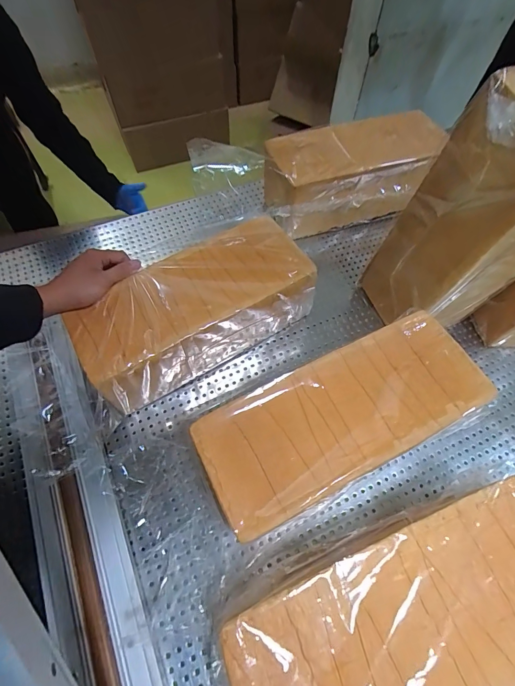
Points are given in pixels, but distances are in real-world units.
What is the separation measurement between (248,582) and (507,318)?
1.766ft

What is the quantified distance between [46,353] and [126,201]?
720 mm

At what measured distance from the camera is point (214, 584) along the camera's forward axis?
0.436 metres

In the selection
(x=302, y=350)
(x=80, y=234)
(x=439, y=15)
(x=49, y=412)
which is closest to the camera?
(x=49, y=412)

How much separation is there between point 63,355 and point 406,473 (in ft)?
1.753

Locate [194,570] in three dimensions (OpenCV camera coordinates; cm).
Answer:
(-8.0, 28.9, 44.3)

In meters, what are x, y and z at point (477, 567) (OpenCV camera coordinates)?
(0.213, 0.216, 0.337)

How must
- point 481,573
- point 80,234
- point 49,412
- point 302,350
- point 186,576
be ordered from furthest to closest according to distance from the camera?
point 80,234
point 302,350
point 49,412
point 186,576
point 481,573

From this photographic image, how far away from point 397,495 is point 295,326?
302 millimetres

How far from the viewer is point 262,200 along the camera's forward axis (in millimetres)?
778

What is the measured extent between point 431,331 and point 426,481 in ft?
0.705

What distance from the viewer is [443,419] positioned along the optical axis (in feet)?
1.307

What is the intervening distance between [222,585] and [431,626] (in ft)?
0.782

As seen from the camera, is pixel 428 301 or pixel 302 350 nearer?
pixel 428 301

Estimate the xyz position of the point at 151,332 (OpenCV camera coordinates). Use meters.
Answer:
(-0.141, -0.014, 0.461)

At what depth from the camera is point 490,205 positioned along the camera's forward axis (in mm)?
372

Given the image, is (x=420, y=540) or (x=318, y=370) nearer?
(x=420, y=540)

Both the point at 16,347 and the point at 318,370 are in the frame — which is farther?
the point at 16,347

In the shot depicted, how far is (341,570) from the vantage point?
0.334 metres

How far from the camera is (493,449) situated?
51.5cm

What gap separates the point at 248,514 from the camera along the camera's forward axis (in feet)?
1.178

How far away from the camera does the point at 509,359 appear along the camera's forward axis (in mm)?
593

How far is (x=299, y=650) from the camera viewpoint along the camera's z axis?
0.308m
